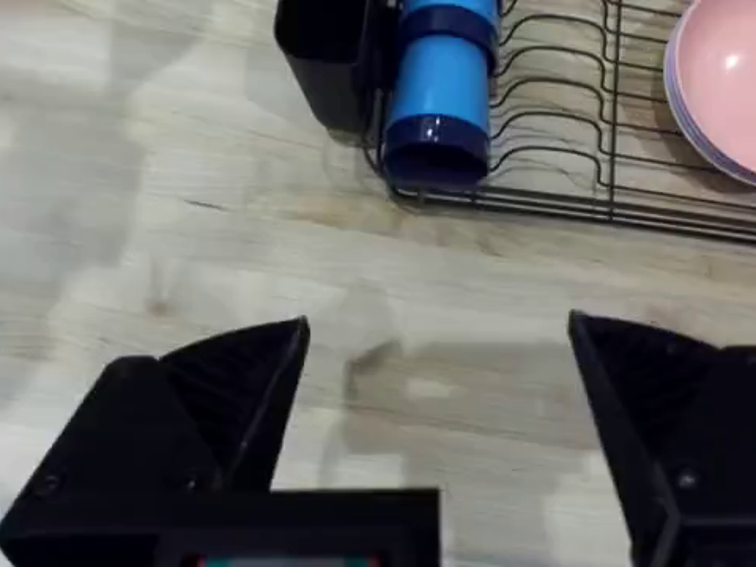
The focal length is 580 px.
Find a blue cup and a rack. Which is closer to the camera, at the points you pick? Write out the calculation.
Blue cup: pixel (457, 142), depth ≈ 37.3 cm
Rack: pixel (597, 163), depth ≈ 47.6 cm
Compare the depths: 37.3 < 47.6
Closer to the camera: blue cup
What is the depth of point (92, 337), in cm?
42.3
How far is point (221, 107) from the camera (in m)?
0.46
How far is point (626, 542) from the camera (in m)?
0.43
